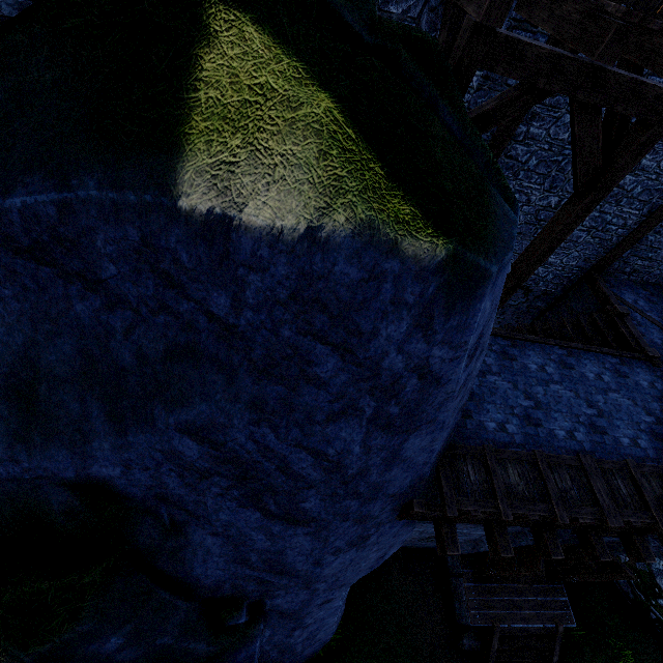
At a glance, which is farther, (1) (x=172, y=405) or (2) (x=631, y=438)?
(2) (x=631, y=438)

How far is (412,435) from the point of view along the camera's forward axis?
4.18 meters

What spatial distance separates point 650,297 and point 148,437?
13.8 m

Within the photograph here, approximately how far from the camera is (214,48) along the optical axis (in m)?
2.59

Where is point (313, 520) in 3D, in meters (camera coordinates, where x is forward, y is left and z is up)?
(4.39, 0.24, -2.50)

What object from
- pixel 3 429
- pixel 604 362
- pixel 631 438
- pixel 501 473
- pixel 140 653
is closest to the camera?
pixel 3 429

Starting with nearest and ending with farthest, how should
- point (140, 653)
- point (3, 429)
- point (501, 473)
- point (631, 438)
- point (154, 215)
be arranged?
point (154, 215) < point (3, 429) < point (140, 653) < point (501, 473) < point (631, 438)

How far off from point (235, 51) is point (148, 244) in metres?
1.67

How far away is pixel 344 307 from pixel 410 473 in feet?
10.3

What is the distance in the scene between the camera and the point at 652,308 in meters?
9.93

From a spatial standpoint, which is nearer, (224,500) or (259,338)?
(259,338)

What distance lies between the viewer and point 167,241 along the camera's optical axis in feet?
8.92

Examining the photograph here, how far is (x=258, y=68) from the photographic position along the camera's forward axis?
8.45ft

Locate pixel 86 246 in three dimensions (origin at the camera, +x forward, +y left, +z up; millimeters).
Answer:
(2793, 2064, 720)

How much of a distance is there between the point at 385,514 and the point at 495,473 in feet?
6.42

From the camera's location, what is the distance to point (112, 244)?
278cm

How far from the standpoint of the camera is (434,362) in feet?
11.3

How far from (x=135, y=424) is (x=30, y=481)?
4.54 feet

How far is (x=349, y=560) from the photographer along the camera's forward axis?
5.57 meters

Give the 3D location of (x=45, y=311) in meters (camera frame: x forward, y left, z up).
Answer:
(3.03, 2.61, 0.18)

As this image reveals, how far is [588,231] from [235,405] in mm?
10696

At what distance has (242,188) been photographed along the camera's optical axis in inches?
99.7

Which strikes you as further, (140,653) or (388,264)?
(140,653)
